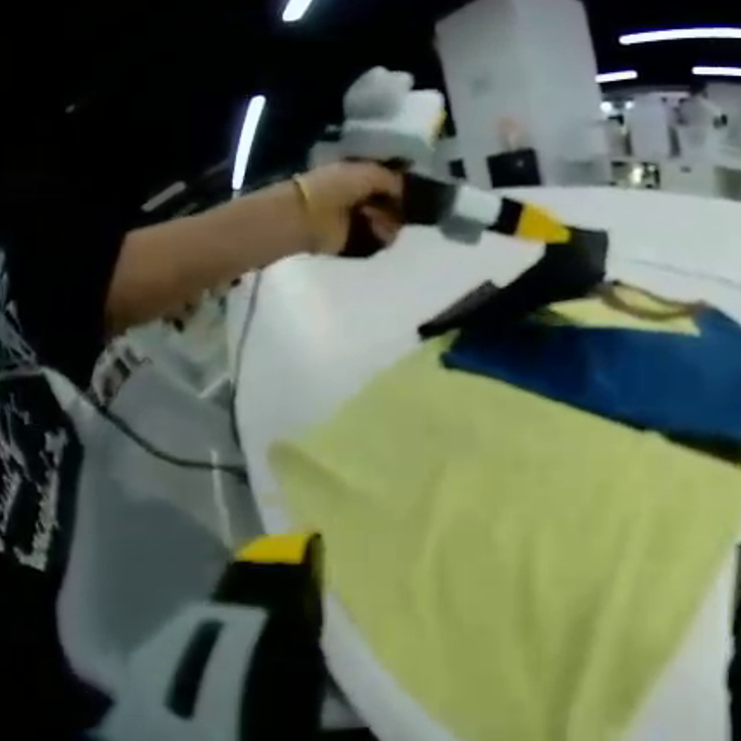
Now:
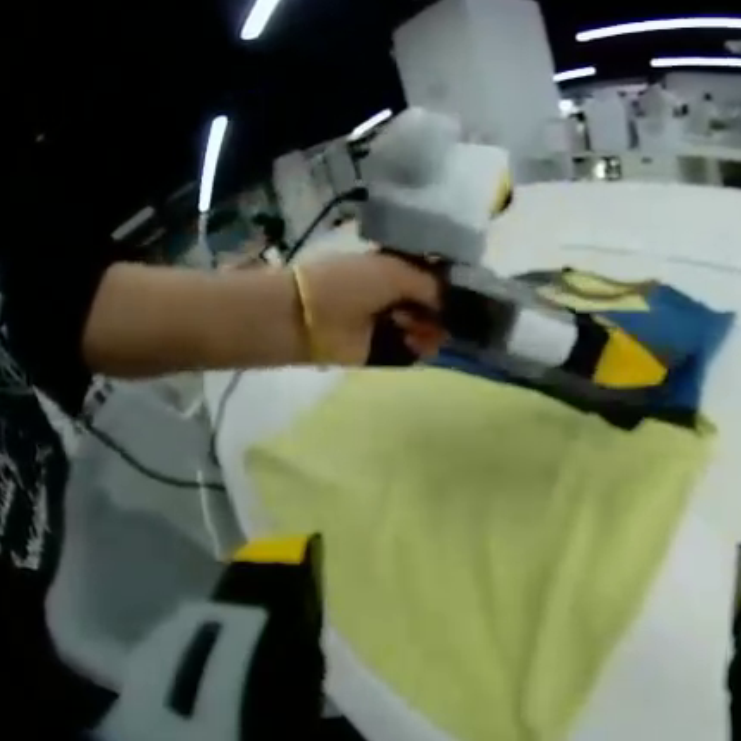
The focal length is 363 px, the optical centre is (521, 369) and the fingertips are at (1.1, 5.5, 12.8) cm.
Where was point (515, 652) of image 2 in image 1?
[555, 673]
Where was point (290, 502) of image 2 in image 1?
[319, 505]
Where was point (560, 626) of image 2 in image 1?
[607, 652]
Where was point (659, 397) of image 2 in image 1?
[708, 427]
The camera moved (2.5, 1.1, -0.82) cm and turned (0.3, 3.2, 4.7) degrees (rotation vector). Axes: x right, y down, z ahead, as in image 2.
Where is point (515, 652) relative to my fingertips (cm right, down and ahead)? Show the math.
In image 1: (555, 673)
Lens distortion: too large to triangulate
Depth ≈ 13.5 cm
Right of the camera ≈ -0.3 cm
Down from the camera ≈ 13.5 cm
From the fingertips = (right, down, depth) - fingertips = (-0.3, 13.5, 13.5) - (1.1, 5.5, 12.8) = (-1.4, 8.0, 0.7) cm
Between the fingers? no
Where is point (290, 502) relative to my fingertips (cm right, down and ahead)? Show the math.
In image 1: (319, 505)
Lens distortion: too large to triangulate
Depth ≈ 23.7 cm
Right of the camera ≈ -18.7 cm
Down from the camera ≈ 10.8 cm
From the fingertips = (right, down, depth) - fingertips = (-18.7, 10.8, 23.7) - (1.1, 5.5, 12.8) = (-19.8, 5.3, 10.9) cm
Between the fingers? no
